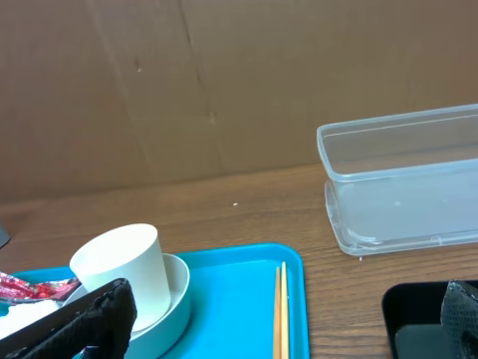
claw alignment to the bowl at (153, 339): 11 cm left, 16 cm down.
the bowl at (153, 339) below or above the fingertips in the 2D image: Below.
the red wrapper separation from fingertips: 43 cm.
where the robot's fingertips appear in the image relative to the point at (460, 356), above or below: Above.
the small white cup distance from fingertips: 28 cm.
